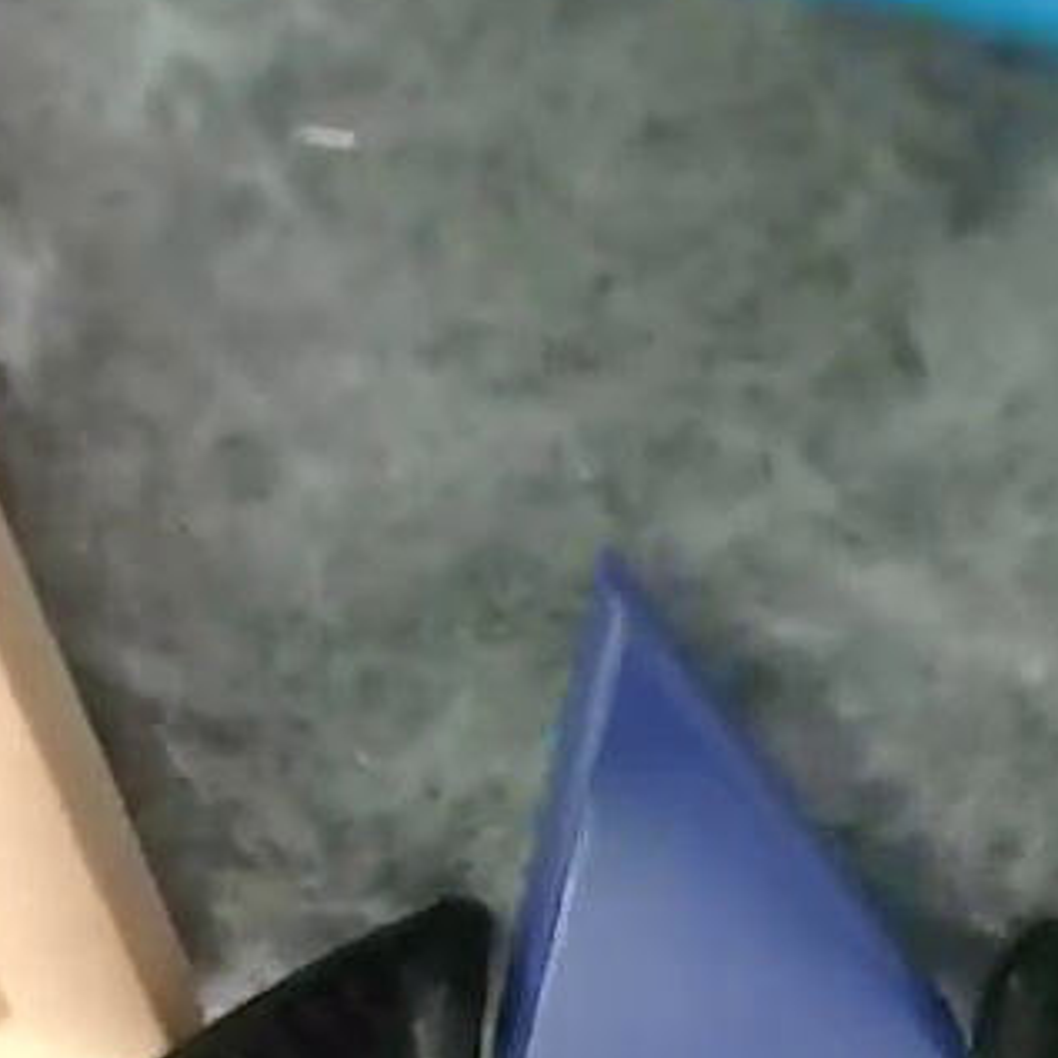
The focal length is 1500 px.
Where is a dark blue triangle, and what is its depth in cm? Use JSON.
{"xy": [682, 966], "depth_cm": 10.7}
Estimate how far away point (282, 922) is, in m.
0.11
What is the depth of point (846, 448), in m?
0.10
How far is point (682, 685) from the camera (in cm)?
9.7
